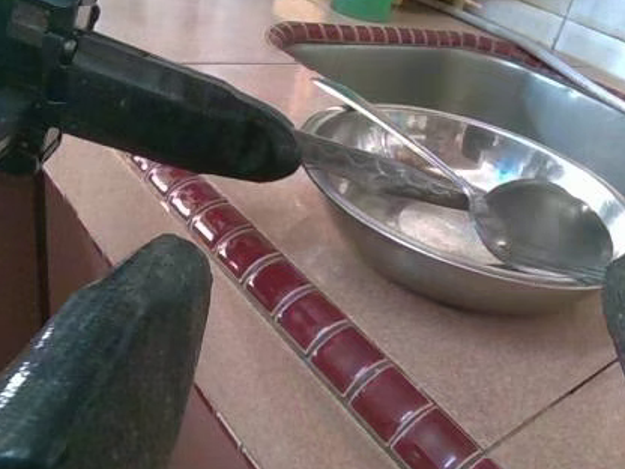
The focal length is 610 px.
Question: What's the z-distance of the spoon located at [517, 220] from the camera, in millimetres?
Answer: 249

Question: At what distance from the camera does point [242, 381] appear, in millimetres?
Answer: 225

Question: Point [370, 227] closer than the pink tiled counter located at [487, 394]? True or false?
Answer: False.

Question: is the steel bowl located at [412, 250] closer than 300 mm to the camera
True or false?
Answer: True.

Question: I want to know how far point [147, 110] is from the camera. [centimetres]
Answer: 19.4

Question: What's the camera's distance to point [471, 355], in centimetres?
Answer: 19.5

